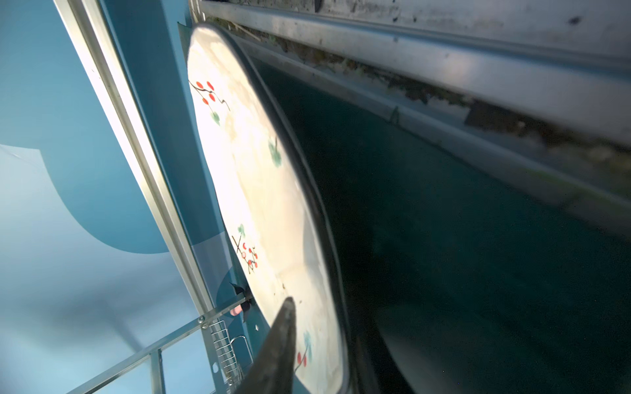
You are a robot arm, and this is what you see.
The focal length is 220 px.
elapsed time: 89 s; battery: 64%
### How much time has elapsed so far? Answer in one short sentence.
89 seconds have elapsed.

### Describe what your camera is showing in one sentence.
A white plate with a red berry and green leaf pattern is seen at a steep angle beside dark gripper fingers, with metal rails and blue surfaces around it.

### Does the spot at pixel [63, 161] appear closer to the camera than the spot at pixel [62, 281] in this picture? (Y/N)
Y.

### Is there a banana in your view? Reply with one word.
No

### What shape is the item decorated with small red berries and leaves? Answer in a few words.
Round, like a disc

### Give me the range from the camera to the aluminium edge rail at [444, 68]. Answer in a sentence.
Looking through the camera, the aluminium edge rail at [444, 68] is about 4.9cm away.

